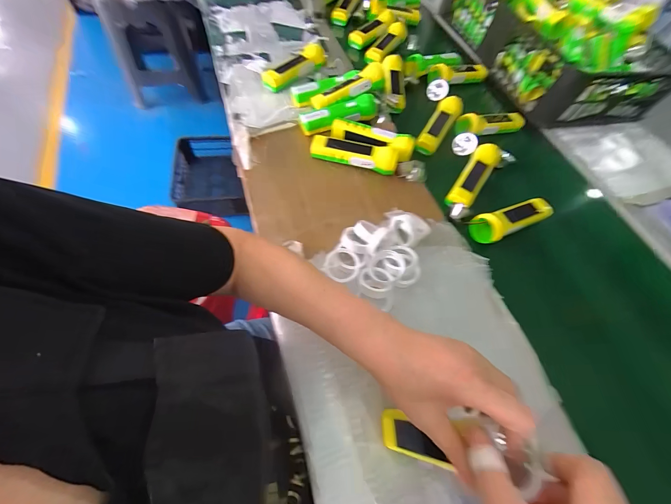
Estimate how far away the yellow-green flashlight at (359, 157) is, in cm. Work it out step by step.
Edges: (309, 148), (398, 162)
Physical size ~ 17.8 cm
Apparent size = sqrt((398 - 309)**2 + (162 - 148)**2) = 90 px
Focal length ~ 280 px
Depth = focal length * physical size / apparent size = 280 * 17.8 / 90 = 55.4 cm
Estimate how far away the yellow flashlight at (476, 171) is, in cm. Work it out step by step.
Edges: (490, 143), (449, 205)
Physical size ~ 14.7 cm
Apparent size = sqrt((490 - 449)**2 + (205 - 143)**2) = 74 px
Depth = focal length * physical size / apparent size = 280 * 14.7 / 74 = 55.6 cm
